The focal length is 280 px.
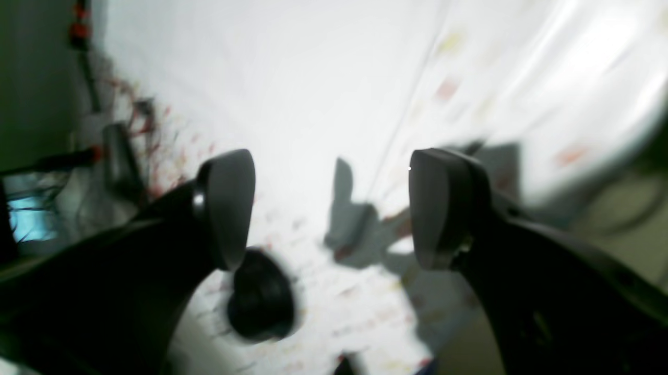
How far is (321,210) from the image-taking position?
22.6 centimetres

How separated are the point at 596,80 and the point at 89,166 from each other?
2.754 ft

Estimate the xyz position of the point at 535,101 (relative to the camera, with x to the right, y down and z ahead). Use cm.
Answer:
(9.0, -4.1, 12.9)

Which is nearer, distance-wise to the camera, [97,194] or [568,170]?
[568,170]

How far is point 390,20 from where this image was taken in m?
0.16

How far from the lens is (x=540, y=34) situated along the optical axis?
0.12m

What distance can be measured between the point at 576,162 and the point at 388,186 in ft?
0.31

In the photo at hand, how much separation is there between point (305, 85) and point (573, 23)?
0.515 ft

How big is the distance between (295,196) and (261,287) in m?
0.10

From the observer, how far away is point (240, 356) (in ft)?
1.23

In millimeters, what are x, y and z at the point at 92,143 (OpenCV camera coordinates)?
(-521, -99, 590)

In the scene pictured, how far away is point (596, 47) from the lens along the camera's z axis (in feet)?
0.37

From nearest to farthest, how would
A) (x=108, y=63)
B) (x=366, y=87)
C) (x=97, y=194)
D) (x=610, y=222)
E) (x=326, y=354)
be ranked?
(x=610, y=222) < (x=366, y=87) < (x=326, y=354) < (x=108, y=63) < (x=97, y=194)

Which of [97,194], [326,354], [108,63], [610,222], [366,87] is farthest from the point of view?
[97,194]

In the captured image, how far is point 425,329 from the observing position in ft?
0.61

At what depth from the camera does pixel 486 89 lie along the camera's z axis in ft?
0.46

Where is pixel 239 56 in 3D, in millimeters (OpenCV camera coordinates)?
(-89, -120, 252)

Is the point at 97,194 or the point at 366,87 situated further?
the point at 97,194

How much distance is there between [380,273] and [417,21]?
0.16 m

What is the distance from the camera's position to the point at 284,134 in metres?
0.24

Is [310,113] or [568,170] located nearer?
[568,170]

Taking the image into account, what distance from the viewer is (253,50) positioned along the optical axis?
240 millimetres

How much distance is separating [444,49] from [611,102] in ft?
0.25
